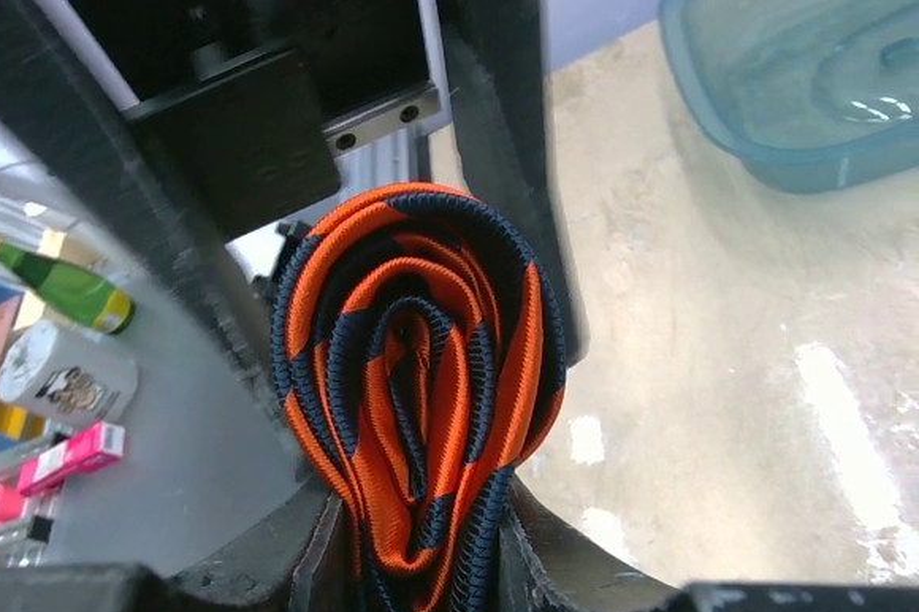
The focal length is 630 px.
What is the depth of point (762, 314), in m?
0.416
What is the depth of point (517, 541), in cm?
9.2
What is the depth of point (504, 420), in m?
0.104
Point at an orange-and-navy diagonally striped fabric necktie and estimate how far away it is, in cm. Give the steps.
Location: (417, 333)
Edge pixels: (348, 593), (462, 194)
Size in the image = √((462 − 348)² + (593 − 194)²) = 415 px
Actual size ≈ 7.2 cm
Depth = focal length × actual size ÷ size in the image = 630 × 7.2 ÷ 415 = 10.9 cm
